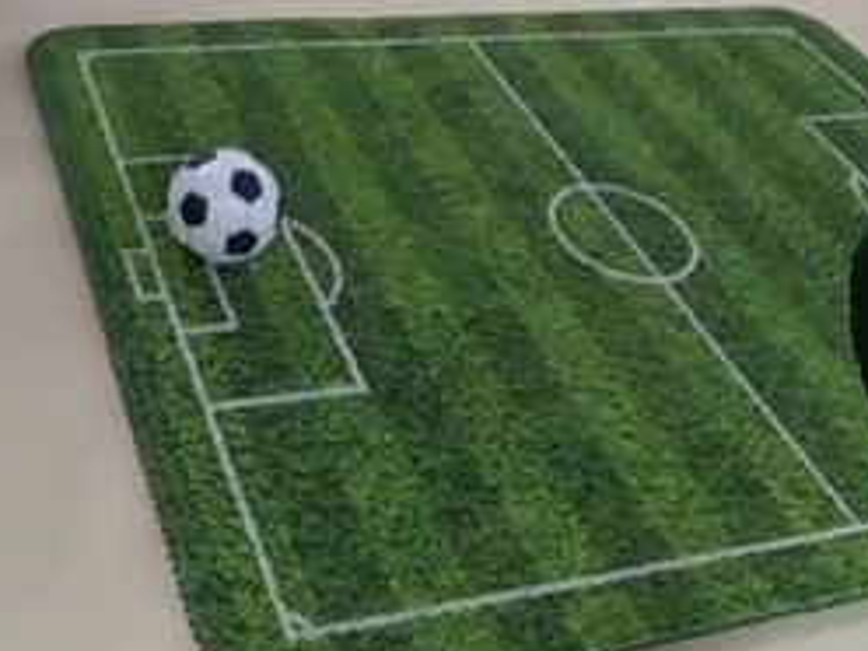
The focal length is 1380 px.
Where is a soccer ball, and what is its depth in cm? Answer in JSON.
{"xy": [222, 201], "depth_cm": 25.5}
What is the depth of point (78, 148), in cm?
29.8
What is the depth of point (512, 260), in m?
0.286
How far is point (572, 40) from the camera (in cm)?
37.6
